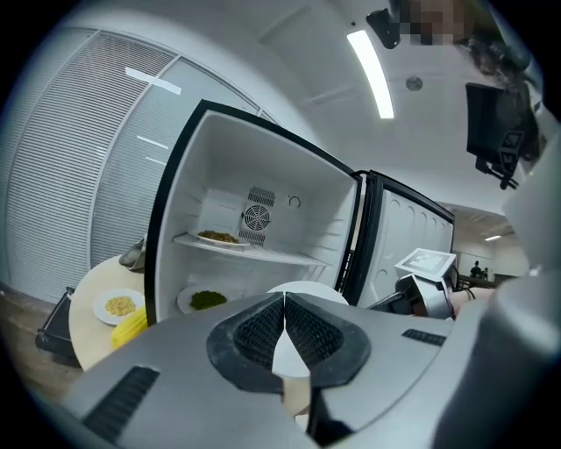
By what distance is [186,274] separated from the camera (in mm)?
301

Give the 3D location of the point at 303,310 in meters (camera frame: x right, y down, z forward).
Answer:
(0.014, 0.057, 0.080)

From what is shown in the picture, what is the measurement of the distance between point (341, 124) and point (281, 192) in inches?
118.46

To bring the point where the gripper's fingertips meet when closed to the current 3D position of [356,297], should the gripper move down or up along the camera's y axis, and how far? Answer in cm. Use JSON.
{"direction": "down", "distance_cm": 11.0}

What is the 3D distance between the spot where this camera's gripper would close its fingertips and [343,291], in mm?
240

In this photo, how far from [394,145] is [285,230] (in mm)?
3127

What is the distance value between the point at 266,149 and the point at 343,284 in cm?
35.9

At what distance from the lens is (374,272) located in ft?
0.855

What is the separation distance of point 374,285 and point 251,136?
42.7 cm

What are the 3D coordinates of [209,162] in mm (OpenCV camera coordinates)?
(-185, -161, 294)

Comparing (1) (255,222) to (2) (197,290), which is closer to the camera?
(2) (197,290)

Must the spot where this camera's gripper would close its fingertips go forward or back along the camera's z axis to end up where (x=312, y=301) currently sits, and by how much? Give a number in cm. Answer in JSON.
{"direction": "back", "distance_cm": 2.3}

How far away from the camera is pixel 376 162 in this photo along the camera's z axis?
7.473 ft

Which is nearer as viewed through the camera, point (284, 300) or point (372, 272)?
point (284, 300)

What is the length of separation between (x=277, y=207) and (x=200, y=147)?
0.294m

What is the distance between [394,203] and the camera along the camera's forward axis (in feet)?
0.896

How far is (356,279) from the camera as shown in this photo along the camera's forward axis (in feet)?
0.853

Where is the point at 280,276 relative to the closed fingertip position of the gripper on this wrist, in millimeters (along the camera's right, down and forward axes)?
(-14, 129, 346)

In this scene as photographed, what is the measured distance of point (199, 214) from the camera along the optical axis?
343 mm

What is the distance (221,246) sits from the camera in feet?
0.787

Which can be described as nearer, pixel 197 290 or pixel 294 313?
pixel 294 313

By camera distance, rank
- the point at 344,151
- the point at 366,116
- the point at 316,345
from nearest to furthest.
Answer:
the point at 316,345 < the point at 366,116 < the point at 344,151

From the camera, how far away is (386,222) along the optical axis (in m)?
0.268

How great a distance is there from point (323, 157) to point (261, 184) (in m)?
0.222

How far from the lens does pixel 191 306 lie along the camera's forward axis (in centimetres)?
23.5

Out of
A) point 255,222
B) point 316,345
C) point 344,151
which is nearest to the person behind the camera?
point 316,345

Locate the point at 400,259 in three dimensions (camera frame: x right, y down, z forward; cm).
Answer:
(29.8, 8.5, 26.6)
